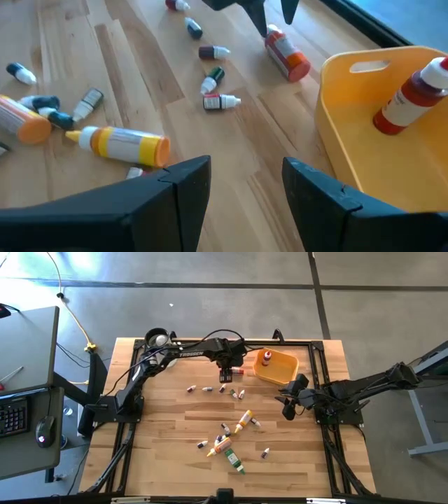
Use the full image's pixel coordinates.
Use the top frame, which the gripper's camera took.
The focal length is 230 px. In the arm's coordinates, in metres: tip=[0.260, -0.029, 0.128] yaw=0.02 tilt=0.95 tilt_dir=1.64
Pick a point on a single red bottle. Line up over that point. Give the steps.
Single red bottle: at (412, 97)
Spot straight below the gripper: (248, 223)
Gap right in the picture: about 0.172 m
Gap up in the picture: about 0.108 m
Picture right, in the arm's axes = (cos(yaw), sin(yaw)) = (cos(0.02), sin(0.02)) = (1.000, 0.020)
Picture up, in the arm's axes = (-sin(yaw), cos(yaw)) = (-0.020, 1.000)
Move = gap right * picture right + gap up * picture up = 0.172 * (1.000, 0.020) + 0.108 * (-0.020, 1.000) = (0.170, 0.111) m
Goal = tip + move = (0.260, -0.029) + (0.170, 0.111) = (0.430, 0.082) m
Distance to move = sqrt(0.170^2 + 0.111^2) = 0.203 m
Lined up already (within 0.02 m)? 0.203 >= 0.02, so no
